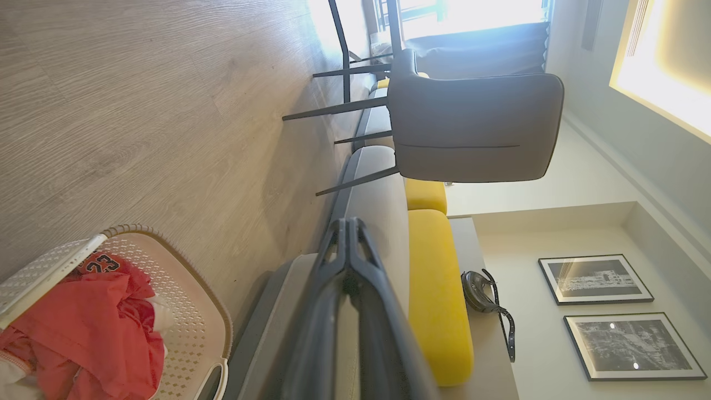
How far back from the lens is point x=509, y=254? I need it in meters. Reply in plain English.

The depth is 2.77 m.

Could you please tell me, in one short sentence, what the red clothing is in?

The red clothing is in a perforated laundry basket.

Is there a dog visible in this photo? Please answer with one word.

No

Which object has the greater depth, the basket located at x=184, y=289 or the grey chair located at x=472, y=128? Reply in plain English.

Looks like the grey chair.

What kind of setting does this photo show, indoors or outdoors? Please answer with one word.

Indoors

Which sits closer to the camera, point x=564, y=58 or point x=359, y=36, in this frame? Reply in plain English.

The closer one is point x=359, y=36.

